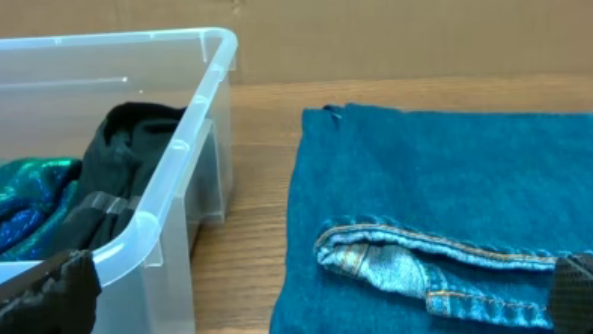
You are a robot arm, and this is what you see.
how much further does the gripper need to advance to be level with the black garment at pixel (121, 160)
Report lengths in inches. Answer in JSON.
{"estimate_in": 7.3}
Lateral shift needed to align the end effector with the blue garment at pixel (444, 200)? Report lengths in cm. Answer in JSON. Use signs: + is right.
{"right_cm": 8.2}
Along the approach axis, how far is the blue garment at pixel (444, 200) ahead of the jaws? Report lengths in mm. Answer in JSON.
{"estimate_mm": 202}
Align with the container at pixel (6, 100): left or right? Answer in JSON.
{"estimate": "left"}
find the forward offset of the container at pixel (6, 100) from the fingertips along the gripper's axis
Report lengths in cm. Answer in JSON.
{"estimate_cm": 31.2}
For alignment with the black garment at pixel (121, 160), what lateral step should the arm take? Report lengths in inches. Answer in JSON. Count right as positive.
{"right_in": -4.9}
